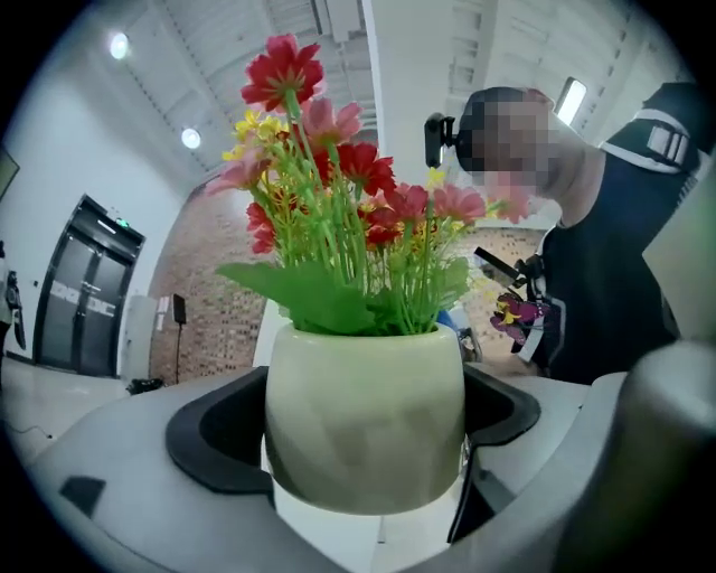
Operator: How far does the surface at (403, 157) lie from the point of view of this shot? (in m) Round it.
Robot: 1.1 metres.
Operator: Would you say the surface at (224, 214) sits under 2 metres away from the camera? (Y/N)
Robot: N.
Operator: Is the surface at (226, 370) or the surface at (207, 300) the nearer one?
Robot: The surface at (226, 370).
Operator: Please tell me whether the surface at (208, 288) or the surface at (241, 205) is farther from the camera.
Robot: The surface at (241, 205).
Operator: Between the surface at (224, 214) and the surface at (241, 212), how far is it? (in m) Round it.
Robot: 0.5 metres.
Operator: Find the depth of the surface at (241, 212). (in m) Round it.
Robot: 2.5 metres.
